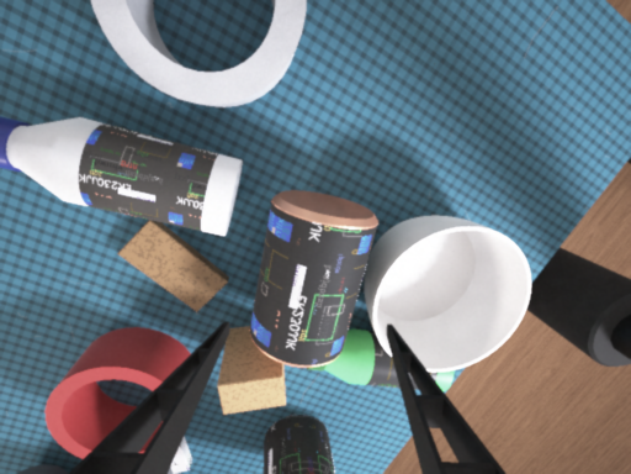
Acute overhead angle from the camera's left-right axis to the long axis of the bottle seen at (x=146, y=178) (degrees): 16
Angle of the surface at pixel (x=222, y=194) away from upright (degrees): 74
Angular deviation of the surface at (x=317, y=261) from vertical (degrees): 82
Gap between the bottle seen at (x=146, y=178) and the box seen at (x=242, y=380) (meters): 0.10
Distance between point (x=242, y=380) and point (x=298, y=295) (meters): 0.08
